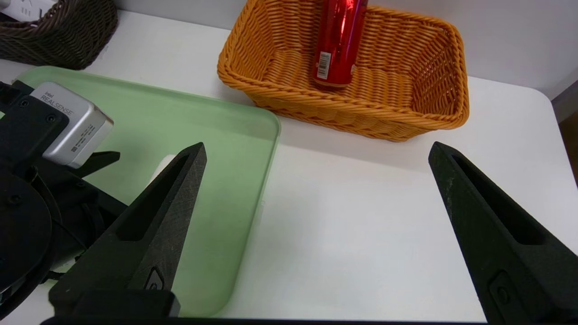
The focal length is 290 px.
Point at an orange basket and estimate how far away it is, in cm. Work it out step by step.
Location: (406, 121)
Endpoints: (229, 34), (468, 94)
Size in pixels = sqrt((468 - 229)^2 + (94 - 34)^2) = 246 px
Real size: about 29.8 cm
Depth = focal length * real size / size in pixels = 290 * 29.8 / 246 = 35.1 cm
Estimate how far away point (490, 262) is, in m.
0.077
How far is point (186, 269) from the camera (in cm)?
30.9
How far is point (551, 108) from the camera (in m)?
0.462
